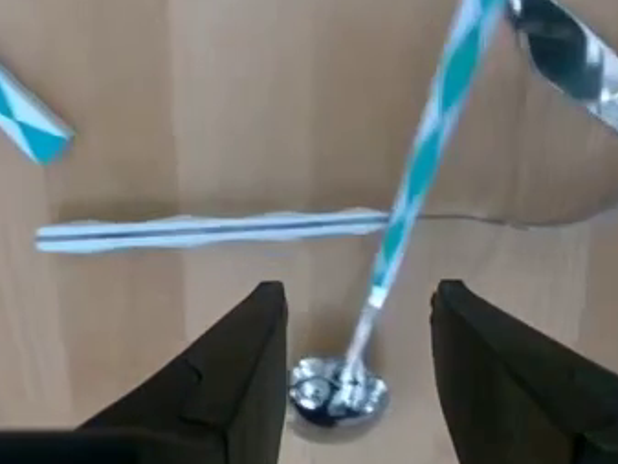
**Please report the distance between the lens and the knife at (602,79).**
18.1 cm

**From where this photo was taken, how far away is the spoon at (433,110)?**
16.7 cm

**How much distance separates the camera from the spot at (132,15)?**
18.7 cm

